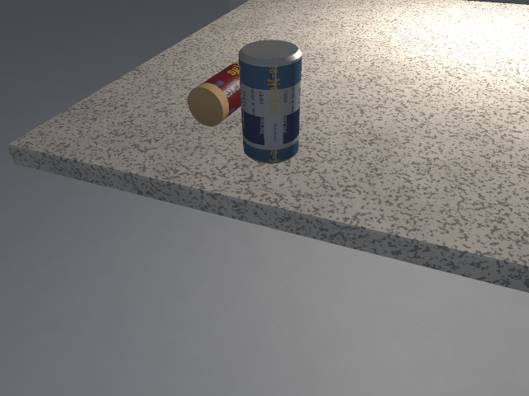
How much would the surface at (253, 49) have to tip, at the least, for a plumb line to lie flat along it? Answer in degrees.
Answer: About 90°.
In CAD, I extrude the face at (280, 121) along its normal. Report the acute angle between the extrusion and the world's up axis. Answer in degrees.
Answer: About 90°.
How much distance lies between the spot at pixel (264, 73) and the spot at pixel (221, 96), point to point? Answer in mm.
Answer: About 127 millimetres.
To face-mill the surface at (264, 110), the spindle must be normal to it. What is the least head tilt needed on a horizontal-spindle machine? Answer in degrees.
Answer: About 0°.
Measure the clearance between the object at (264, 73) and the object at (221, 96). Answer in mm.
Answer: About 46 millimetres.
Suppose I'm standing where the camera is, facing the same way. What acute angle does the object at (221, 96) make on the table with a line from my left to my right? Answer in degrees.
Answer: About 63°.
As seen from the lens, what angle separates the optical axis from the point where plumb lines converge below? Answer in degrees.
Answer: About 52°.
